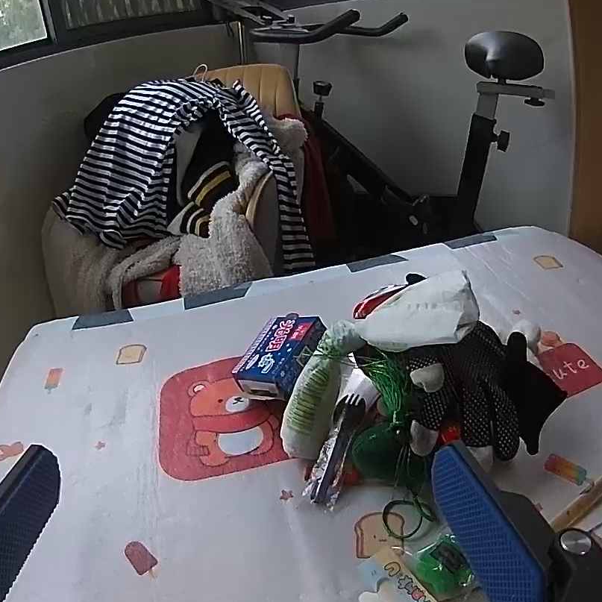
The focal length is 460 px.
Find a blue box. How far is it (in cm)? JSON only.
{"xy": [279, 348], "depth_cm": 46.7}
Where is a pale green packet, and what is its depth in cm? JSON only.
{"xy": [309, 404], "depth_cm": 39.2}
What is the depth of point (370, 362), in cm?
38.0
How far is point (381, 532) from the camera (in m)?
0.33
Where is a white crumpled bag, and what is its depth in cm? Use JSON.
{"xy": [424, 315], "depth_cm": 33.6}
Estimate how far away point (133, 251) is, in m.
1.00
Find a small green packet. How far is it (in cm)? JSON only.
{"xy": [432, 565], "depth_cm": 28.1}
